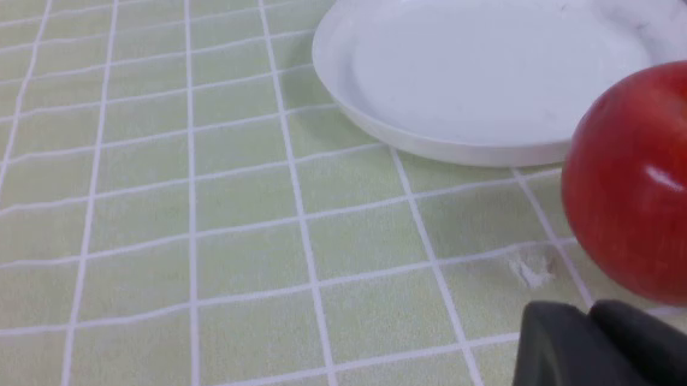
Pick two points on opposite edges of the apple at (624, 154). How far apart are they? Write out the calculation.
Actual size ≈ 7.0 cm
Opposite edges: (624, 78), (624, 286)
Apparent size = 286 − 78 = 208 px
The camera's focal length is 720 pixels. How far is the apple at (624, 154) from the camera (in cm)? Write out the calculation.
Depth = focal length × actual size ÷ apparent size = 720 × 7.0 ÷ 208 = 24.2 cm
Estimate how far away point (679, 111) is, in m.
0.227
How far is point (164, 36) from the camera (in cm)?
45.5
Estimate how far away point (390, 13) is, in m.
0.422
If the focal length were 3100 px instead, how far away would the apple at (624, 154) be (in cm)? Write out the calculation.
Depth = focal length × actual size ÷ apparent size = 3100 × 7.0 ÷ 208 = 104.3 cm
